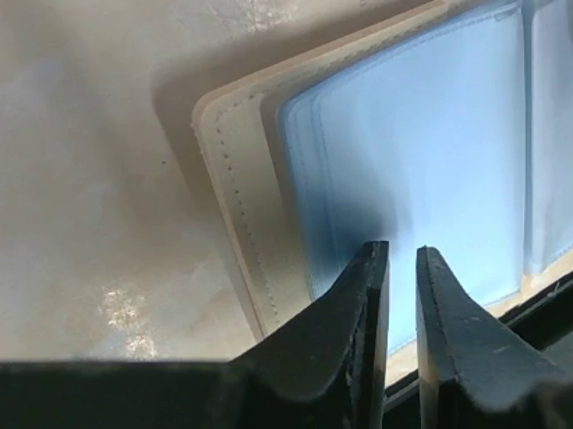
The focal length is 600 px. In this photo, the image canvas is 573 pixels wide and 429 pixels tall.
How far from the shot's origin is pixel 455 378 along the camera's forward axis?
0.07 metres

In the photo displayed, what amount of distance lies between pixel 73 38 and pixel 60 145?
0.062 feet

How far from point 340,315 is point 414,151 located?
57 millimetres

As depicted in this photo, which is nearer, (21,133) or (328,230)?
(21,133)

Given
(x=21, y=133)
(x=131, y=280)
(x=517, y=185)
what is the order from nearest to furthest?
(x=21, y=133) → (x=131, y=280) → (x=517, y=185)

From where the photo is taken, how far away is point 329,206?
0.14 meters

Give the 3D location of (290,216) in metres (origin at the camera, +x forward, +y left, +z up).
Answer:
(0.136, -0.001, 0.000)

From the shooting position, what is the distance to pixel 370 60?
4.92 inches

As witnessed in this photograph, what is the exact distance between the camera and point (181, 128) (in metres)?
0.12

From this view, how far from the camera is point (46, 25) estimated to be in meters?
0.10

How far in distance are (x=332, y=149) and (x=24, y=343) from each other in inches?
2.81

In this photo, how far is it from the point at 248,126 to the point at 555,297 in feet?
0.55

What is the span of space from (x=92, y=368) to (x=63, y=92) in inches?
3.17

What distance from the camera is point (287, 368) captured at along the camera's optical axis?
7.7 cm

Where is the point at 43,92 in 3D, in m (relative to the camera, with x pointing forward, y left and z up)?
(0.106, 0.039, 0.020)

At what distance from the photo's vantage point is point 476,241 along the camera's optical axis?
16.7 centimetres

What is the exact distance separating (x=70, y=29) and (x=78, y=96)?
0.037 ft

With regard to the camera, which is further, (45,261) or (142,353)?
(142,353)

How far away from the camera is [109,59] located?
4.23 inches

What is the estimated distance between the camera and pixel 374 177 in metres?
0.14

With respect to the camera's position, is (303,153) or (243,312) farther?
(243,312)

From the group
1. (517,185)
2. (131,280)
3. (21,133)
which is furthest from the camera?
(517,185)

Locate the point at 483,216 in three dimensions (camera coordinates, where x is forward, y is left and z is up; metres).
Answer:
(0.163, -0.055, -0.001)
